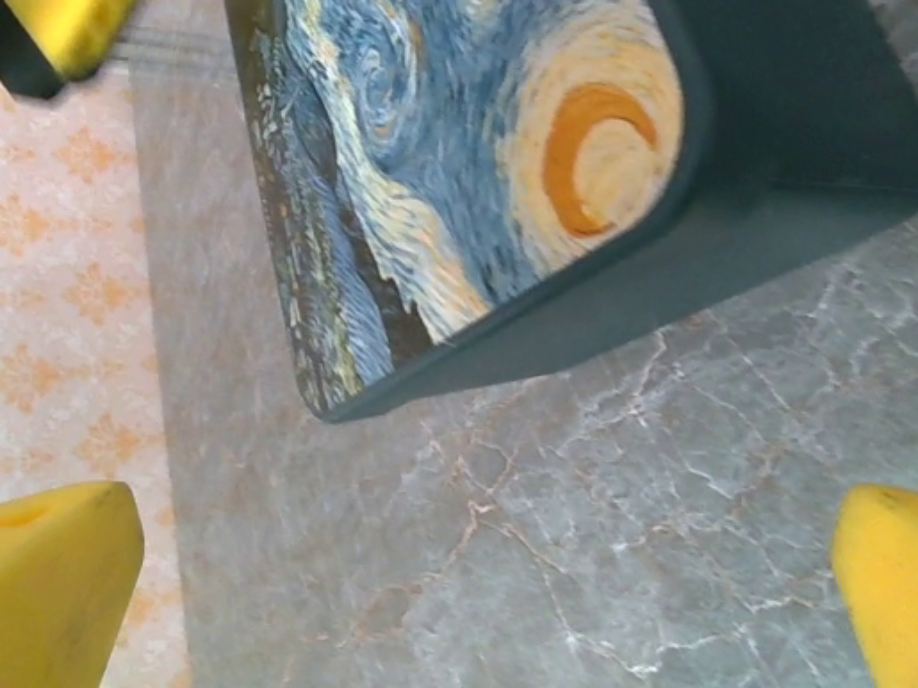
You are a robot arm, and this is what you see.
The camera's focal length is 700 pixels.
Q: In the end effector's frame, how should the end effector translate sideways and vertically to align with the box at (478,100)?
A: left: 0.001 meters, up: 0.046 meters
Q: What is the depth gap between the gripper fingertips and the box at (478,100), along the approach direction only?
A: 0.040 meters
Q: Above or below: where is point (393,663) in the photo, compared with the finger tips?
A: below
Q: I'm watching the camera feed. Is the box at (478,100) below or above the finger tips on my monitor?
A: above
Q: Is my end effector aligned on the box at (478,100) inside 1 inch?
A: no
